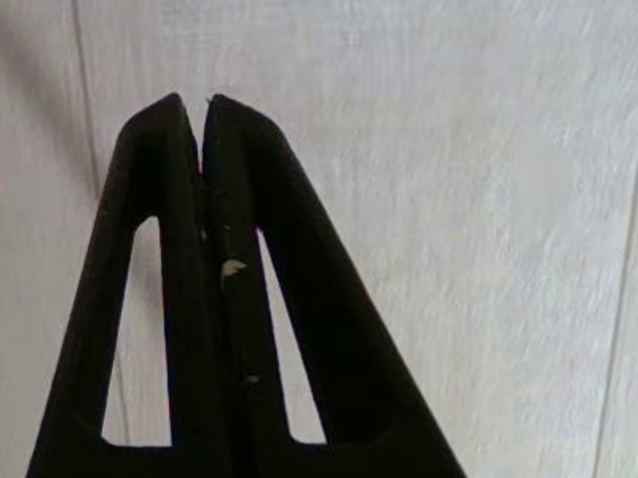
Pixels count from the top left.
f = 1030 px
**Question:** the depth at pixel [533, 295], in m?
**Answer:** 0.428

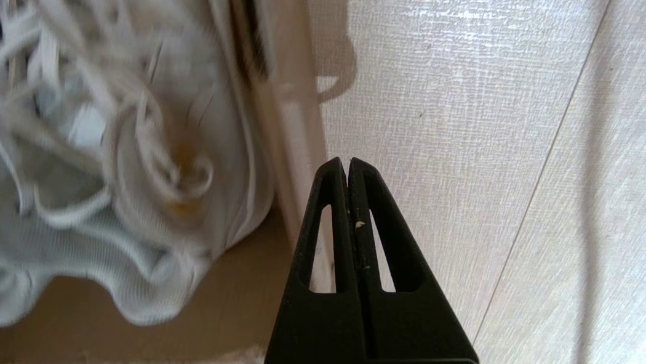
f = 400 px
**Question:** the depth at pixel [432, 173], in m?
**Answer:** 0.276

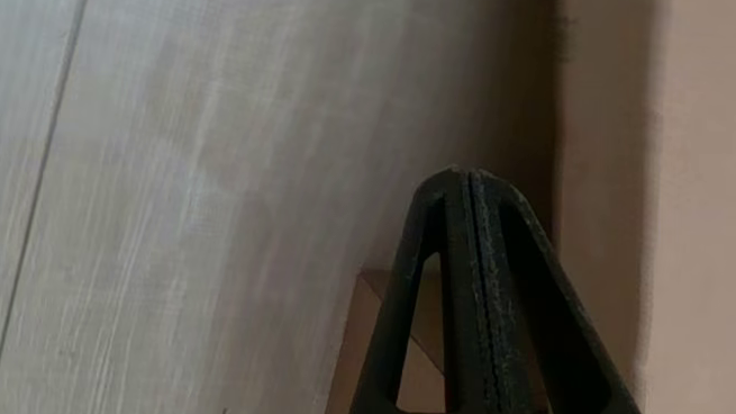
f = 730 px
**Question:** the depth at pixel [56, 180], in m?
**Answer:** 0.225

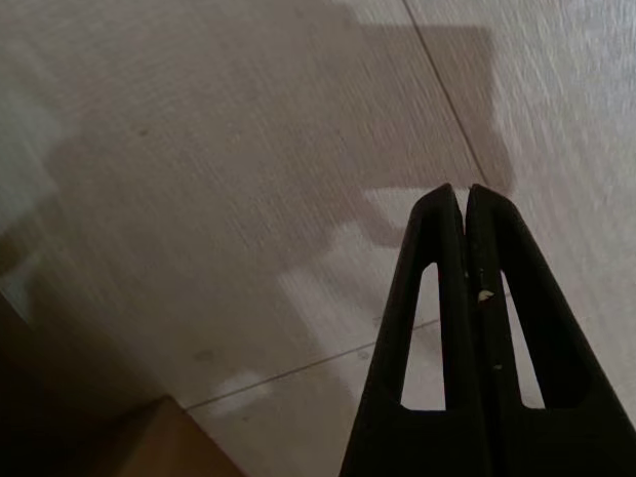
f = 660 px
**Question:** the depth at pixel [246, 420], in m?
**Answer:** 0.306

